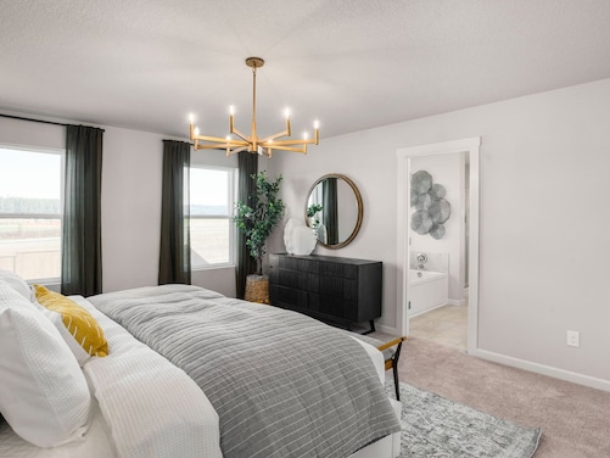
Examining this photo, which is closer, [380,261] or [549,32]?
[549,32]

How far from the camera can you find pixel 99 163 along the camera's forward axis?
13.6ft

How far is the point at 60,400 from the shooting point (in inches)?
46.7

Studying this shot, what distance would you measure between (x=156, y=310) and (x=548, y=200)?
130 inches

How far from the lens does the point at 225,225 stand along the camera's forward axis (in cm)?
552

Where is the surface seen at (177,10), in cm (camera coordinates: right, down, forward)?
(-68, -117, 193)

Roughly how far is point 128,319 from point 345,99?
8.47 ft

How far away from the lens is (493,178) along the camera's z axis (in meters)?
3.61

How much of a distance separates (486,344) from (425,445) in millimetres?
1782

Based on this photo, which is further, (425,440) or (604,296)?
(604,296)

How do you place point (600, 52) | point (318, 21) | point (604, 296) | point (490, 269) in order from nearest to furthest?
point (318, 21) < point (600, 52) < point (604, 296) < point (490, 269)

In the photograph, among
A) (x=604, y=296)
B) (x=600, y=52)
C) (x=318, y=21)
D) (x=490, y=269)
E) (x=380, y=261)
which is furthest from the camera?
(x=380, y=261)

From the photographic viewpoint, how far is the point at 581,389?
3.07m

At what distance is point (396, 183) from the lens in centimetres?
439

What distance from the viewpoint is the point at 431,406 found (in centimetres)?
271

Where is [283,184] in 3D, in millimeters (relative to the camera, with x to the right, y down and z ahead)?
(-346, -696, 5752)

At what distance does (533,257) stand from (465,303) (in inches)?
111

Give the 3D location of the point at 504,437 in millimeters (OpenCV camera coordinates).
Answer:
(1227, 1285, 2342)

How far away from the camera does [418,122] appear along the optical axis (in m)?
4.15

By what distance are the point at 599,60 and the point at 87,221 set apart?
4845 millimetres

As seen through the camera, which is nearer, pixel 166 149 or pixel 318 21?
pixel 318 21

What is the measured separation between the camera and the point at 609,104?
298 centimetres

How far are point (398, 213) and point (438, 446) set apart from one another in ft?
8.52
